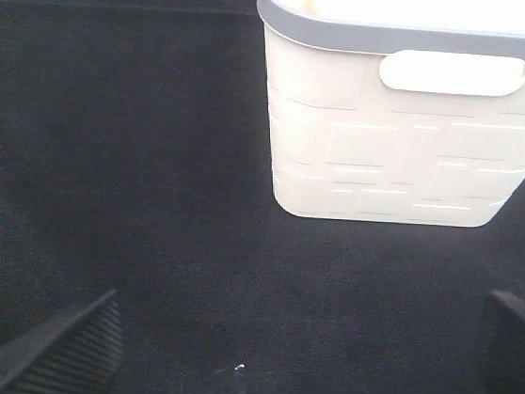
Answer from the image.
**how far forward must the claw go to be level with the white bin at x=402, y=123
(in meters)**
about 0.224 metres

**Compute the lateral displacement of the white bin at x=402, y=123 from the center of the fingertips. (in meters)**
right by 0.075 metres

